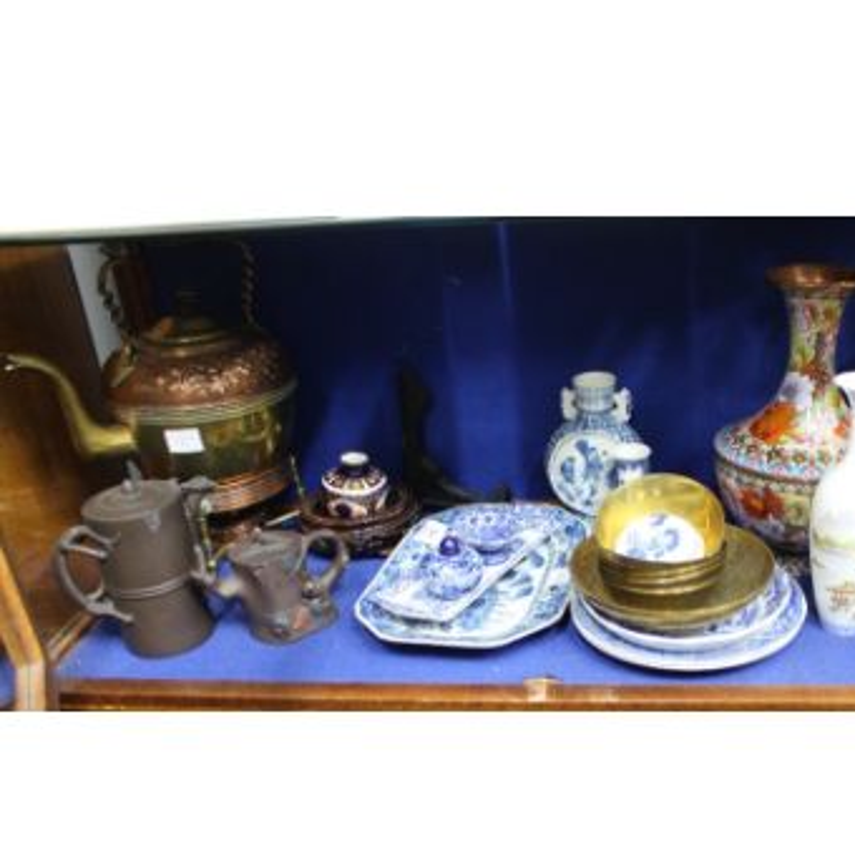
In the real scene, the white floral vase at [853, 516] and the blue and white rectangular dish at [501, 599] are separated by 37 centimeters, point to point.
